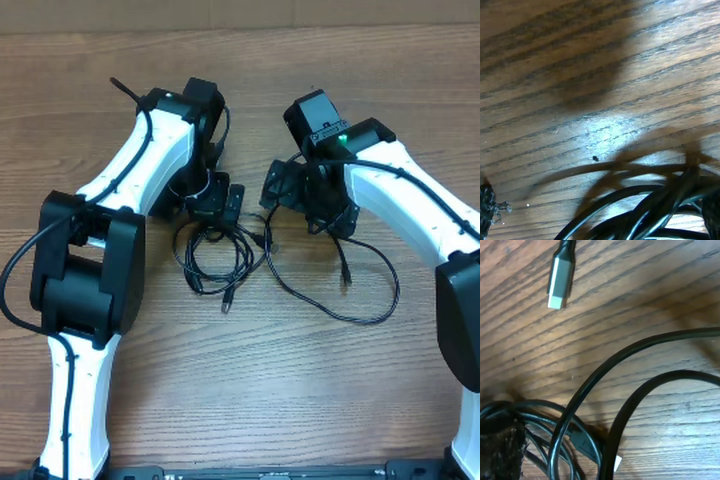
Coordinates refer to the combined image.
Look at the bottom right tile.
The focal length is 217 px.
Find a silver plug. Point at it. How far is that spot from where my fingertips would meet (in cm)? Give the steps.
Where the fingertips would meet: pixel (629, 438), depth ~ 9.5 cm
Silver plug: pixel (560, 280), depth ~ 12.4 cm
Forward = object depth - fingertip depth = 12.4 - 9.5 = 2.9 cm
Right of the fingertips ~ -4.0 cm
Down from the fingertips ~ -8.0 cm
Straight-line distance = sqrt(forward**2 + right**2 + down**2) = sqrt(2.9**2 + (-4.0)**2 + (-8.0)**2) = 9.4 cm
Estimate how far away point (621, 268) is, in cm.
11.8
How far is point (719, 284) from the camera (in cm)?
11.0
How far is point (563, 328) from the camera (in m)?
0.139
